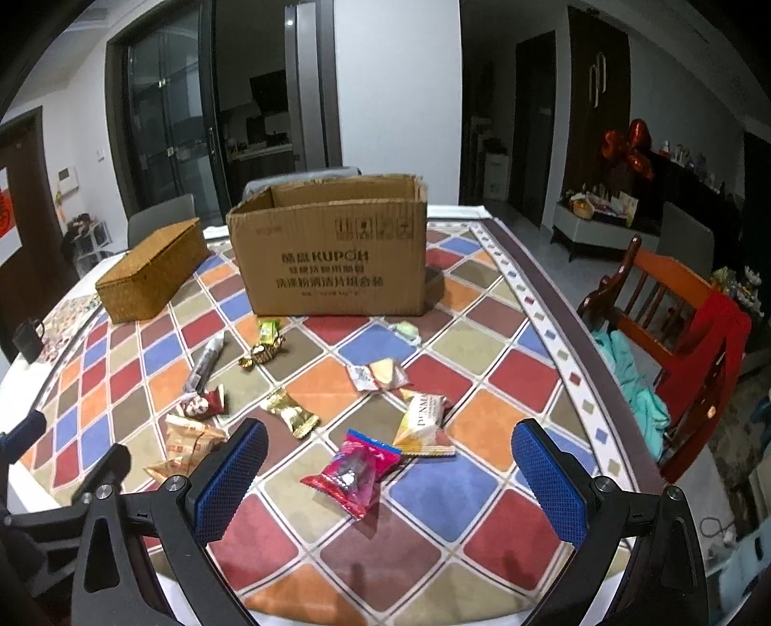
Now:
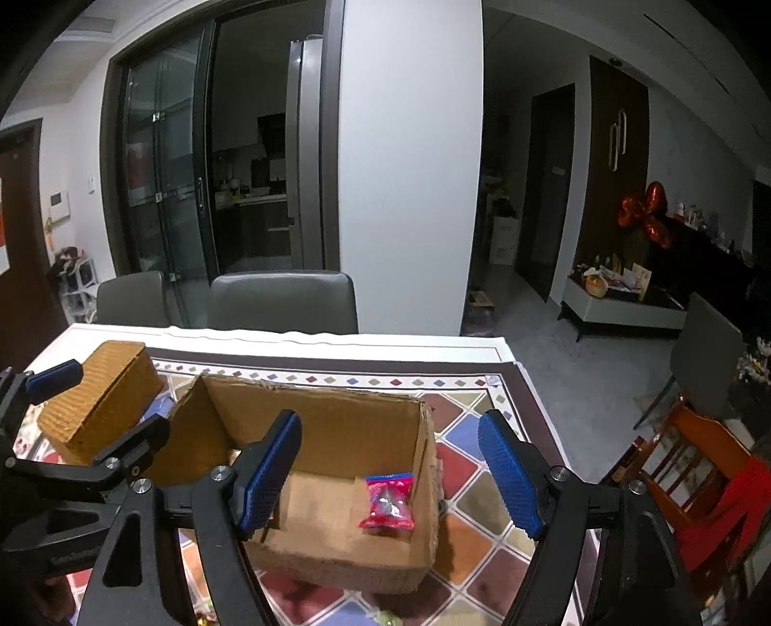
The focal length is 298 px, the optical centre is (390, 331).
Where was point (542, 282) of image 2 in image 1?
[535, 214]
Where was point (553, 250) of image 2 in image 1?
[542, 181]
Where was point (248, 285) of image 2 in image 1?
[277, 185]
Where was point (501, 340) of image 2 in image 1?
[481, 209]
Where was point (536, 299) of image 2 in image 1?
[529, 227]
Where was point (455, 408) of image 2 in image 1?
[444, 235]
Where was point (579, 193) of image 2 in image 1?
[563, 128]
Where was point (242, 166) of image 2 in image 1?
[237, 126]
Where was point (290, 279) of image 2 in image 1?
[311, 176]
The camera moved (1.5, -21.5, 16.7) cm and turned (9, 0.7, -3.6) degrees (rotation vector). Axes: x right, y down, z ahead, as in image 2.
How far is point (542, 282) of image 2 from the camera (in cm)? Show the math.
Same point in image 1: (535, 214)
Lens distortion: too large to triangulate
Estimated depth ≈ 259.1 cm
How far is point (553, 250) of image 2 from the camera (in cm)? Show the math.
Same point in image 1: (542, 181)
Lens distortion: too large to triangulate
Estimated depth ≈ 236.5 cm
